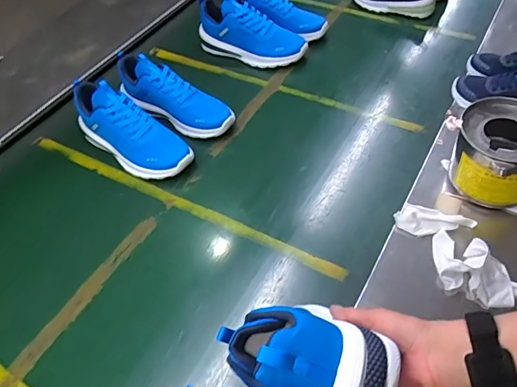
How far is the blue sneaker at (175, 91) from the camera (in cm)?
84.3
